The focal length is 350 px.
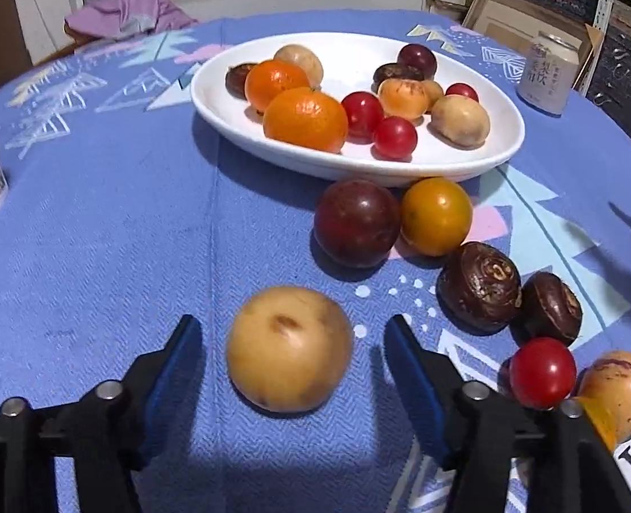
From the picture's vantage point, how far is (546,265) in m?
0.174

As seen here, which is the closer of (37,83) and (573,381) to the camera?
(573,381)

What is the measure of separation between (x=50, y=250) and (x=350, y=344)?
173mm

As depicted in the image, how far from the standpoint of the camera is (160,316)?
0.142m

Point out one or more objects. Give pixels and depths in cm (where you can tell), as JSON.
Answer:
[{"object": "purple cloth", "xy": [127, 13], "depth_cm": 72.5}, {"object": "cherry tomato", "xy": [543, 373], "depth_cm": 10.8}, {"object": "dark red fruit", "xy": [357, 224], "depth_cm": 14.4}, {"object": "white oval plate", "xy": [496, 144]}, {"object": "tan round fruit", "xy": [290, 350], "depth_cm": 10.2}, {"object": "drink can", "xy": [547, 73], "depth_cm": 28.4}]

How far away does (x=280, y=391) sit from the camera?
0.102 m

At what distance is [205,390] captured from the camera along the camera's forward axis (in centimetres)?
12.4

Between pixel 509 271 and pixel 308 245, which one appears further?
pixel 308 245

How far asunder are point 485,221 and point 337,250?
0.106m

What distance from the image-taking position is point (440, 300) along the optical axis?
0.158 meters

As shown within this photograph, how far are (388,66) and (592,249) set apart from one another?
0.733ft

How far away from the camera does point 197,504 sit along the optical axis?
0.095 meters

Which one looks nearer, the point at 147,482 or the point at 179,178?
the point at 147,482

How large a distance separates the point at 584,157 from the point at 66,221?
443mm

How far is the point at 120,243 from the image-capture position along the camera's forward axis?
0.547 feet

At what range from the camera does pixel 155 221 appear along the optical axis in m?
0.178

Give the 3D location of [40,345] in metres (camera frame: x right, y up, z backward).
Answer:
(-0.128, -0.045, -0.123)

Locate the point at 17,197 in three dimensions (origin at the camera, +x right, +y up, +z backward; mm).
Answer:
(-220, 40, -187)
